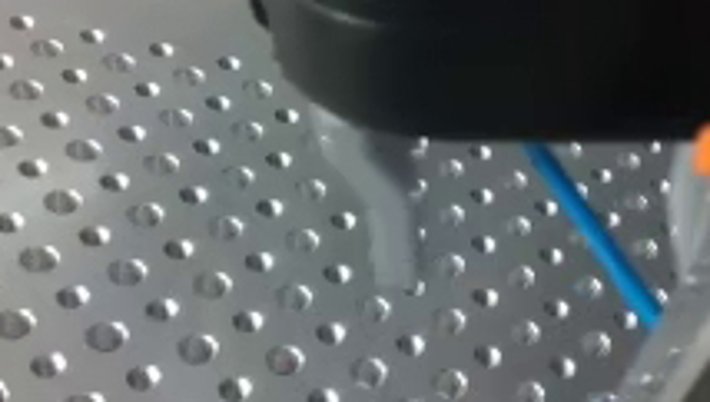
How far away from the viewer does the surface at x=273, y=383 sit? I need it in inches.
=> It's roughly 9.4 inches from the lens.
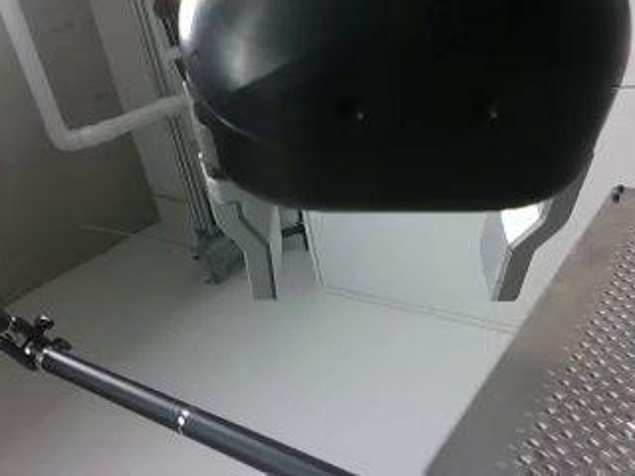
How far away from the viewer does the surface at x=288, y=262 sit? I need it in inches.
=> It's roughly 89.2 inches from the lens.
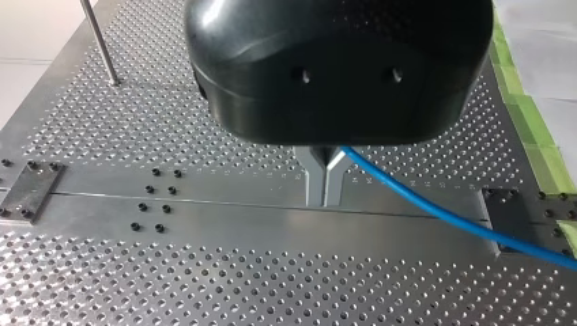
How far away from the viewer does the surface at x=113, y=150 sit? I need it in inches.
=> It's roughly 23.7 inches from the lens.
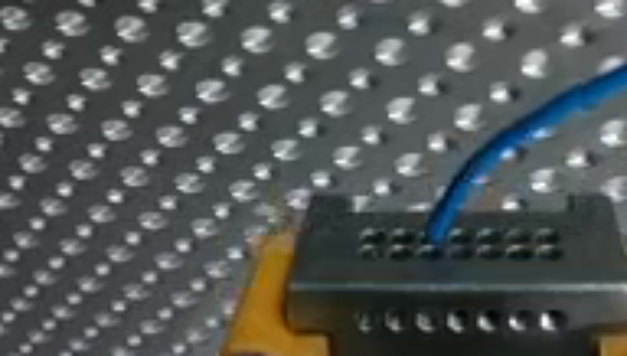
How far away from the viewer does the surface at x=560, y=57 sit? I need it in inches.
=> It's roughly 9.5 inches from the lens.
